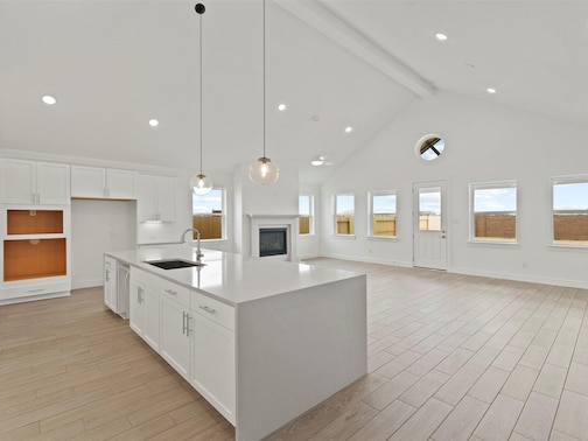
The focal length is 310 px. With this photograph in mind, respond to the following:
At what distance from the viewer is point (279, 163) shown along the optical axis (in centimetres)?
810

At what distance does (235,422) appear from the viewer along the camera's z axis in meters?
1.82

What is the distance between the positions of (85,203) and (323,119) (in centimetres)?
512

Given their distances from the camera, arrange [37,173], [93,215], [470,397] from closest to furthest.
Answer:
[470,397]
[37,173]
[93,215]

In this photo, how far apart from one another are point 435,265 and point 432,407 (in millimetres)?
5749

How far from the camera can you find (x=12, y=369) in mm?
2834

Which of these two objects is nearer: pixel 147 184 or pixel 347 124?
pixel 147 184

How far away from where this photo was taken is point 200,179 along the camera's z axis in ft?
13.2

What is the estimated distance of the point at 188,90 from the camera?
5.09m

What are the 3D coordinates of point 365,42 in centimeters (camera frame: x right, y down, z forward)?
(114, -282, 495)

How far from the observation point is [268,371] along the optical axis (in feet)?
6.24

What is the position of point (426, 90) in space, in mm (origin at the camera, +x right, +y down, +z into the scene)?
(2946, -2890, 6905)

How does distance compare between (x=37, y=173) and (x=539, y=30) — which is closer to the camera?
(x=539, y=30)

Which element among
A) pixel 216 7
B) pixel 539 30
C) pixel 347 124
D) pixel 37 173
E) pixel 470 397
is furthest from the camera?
pixel 347 124

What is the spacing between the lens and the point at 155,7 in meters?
3.69

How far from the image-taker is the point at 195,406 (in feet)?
7.37

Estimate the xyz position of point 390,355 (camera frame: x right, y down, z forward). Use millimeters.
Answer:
(926, 1294, 2990)

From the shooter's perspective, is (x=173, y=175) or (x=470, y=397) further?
(x=173, y=175)

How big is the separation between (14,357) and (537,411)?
4.46m

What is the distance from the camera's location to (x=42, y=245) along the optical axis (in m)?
5.52

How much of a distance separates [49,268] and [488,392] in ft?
21.8

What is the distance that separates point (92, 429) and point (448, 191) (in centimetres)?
729

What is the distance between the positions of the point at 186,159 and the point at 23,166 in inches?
105
